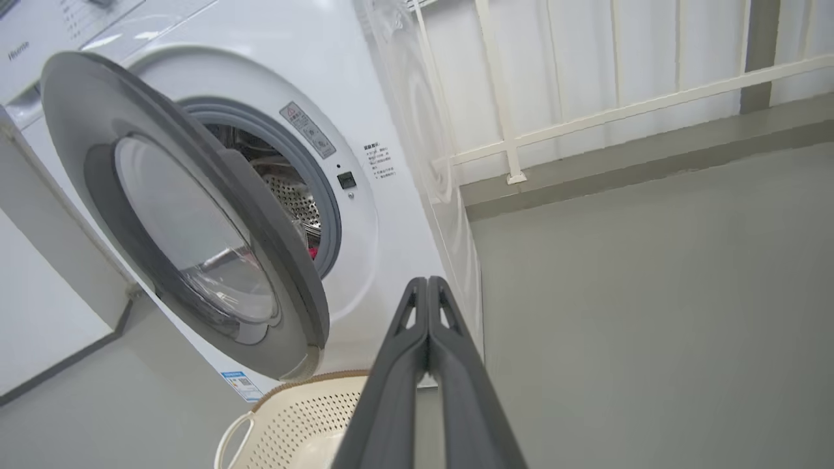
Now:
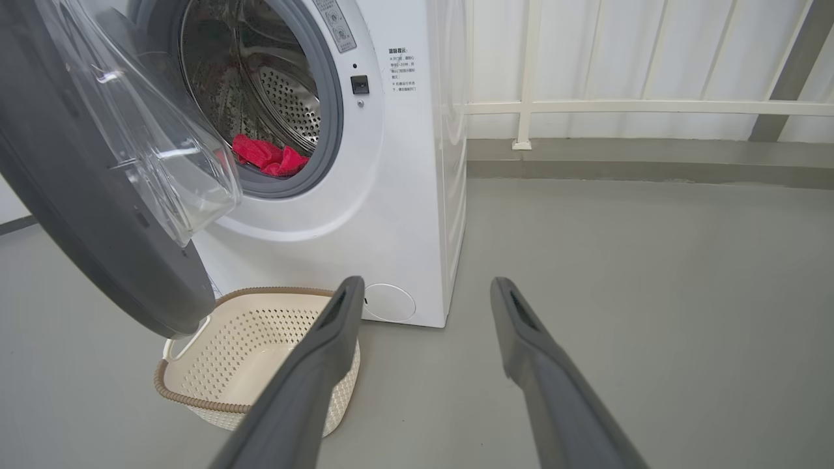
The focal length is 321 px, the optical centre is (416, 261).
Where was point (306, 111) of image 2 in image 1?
[309, 202]
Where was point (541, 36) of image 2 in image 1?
[506, 80]
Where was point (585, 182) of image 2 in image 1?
[588, 197]
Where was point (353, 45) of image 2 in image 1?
[333, 150]
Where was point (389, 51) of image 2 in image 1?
[365, 148]
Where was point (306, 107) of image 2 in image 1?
[308, 199]
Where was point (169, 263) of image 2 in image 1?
moved
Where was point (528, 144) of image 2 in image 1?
[522, 176]
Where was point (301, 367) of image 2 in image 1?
on the gripper
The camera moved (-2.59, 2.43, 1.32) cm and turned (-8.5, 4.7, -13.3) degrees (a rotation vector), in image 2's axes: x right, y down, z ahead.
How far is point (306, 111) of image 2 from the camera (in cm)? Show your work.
Same point in image 1: (309, 202)
Lens distortion: small
Without the rotation = (309, 202) rotated by (8.5, -4.7, 13.3) degrees = (297, 120)
Parallax in x = 297 - 306 = -9 px, too small to triangulate
Depth: about 81.4 cm
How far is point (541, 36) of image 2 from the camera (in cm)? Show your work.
Same point in image 1: (506, 80)
Lens distortion: small
Without the rotation = (506, 80) rotated by (8.5, -4.7, 13.3) degrees = (533, 43)
Parallax in x = 533 - 541 = -8 px, too small to triangulate
Depth: about 111.3 cm
